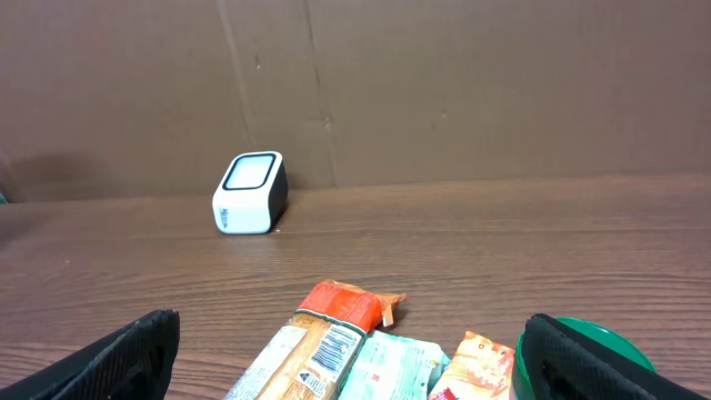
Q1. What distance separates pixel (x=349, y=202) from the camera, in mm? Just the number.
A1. 594

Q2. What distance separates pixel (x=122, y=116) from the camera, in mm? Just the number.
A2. 694

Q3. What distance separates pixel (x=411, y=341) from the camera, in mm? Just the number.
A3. 289

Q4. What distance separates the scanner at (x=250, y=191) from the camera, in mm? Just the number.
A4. 530

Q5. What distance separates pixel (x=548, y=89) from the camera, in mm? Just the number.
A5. 522

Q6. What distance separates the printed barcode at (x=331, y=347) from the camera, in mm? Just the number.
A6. 284

